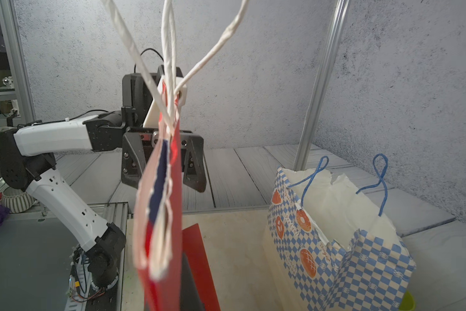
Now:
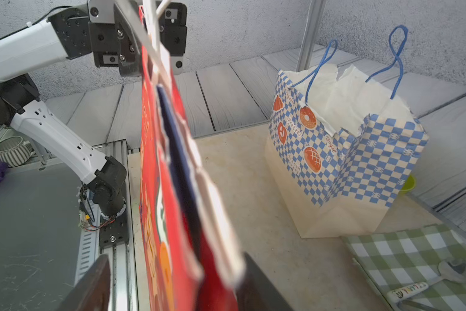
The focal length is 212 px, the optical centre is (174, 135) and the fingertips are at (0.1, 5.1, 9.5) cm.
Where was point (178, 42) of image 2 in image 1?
[193, 166]
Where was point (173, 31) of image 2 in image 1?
[189, 156]
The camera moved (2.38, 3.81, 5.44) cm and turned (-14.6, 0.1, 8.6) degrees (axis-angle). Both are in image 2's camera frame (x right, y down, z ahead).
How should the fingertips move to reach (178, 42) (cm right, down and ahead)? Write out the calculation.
Same point in image 1: (193, 166)
Lens distortion: small, but non-square pixels can throw off triangulation
Estimated depth: about 22.6 cm
Right of the camera: about 0.4 cm
Down from the camera: about -9.3 cm
From the fingertips = (right, down, depth) - fingertips = (0.4, -9.3, 22.6) - (0.1, 5.1, 9.5) = (0.3, -14.4, 13.1) cm
Would the fingertips close on that exact spot? no
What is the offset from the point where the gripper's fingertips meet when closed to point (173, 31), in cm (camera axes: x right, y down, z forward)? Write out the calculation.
Same point in image 1: (189, 156)
Lens distortion: small, but non-square pixels can throw off triangulation
Estimated depth: about 21.7 cm
Right of the camera: about -0.1 cm
Down from the camera: about -10.0 cm
From the fingertips = (right, down, depth) - fingertips = (-0.1, -10.0, 21.7) - (0.1, 5.1, 9.5) = (-0.2, -15.1, 12.2) cm
Would the fingertips close on that exact spot? no
